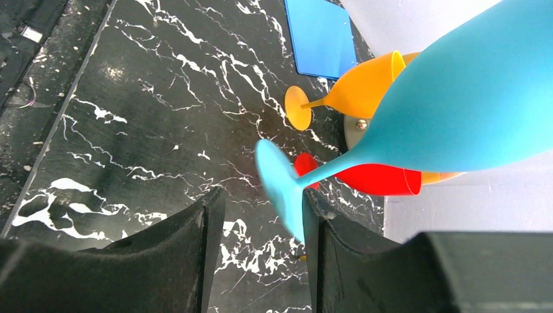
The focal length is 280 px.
### If I'm looking through this camera, how far away is the point at (45, 163)?
[A] 43.3 cm
[B] 20.3 cm
[B]

### Find the distance between the point at (137, 191) and the camera.
[A] 25.1 cm
[B] 92.8 cm
[C] 48.3 cm
[A]

### Could you estimate how far the point at (60, 197) is from the camera?
[A] 5.5 cm
[B] 10.7 cm
[C] 20.8 cm
[C]

### Guess how far the point at (173, 192) is from the lens.
[A] 27.9 cm
[B] 12.4 cm
[C] 18.6 cm
[D] 41.8 cm
[A]

